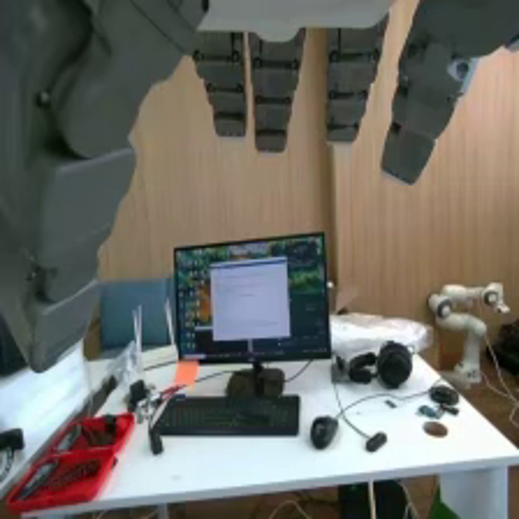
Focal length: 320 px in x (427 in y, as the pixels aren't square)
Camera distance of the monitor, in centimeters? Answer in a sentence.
From where the picture was taken, the monitor is about 110.9 cm away.

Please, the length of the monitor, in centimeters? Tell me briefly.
The length of the monitor is about 52.6 cm.

